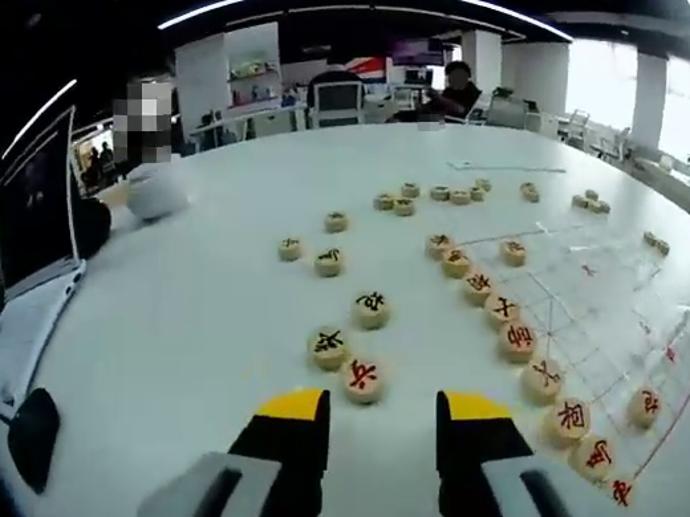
From where this photo was taken, how far away is the board @ column 593, row 306?
16.0cm

Which of the table @ column 169, row 321 and the spot at pixel column 219, row 78 is the camera farther from?
the spot at pixel column 219, row 78

What is the distance between the camera and the spot at pixel column 208, row 411?
13.3cm

From where the camera stands, is the spot at pixel column 417, row 175 or the spot at pixel column 203, row 86 closer?
the spot at pixel column 417, row 175

How much more distant than the spot at pixel column 490, row 442 is the spot at pixel column 151, row 287?
17.4cm

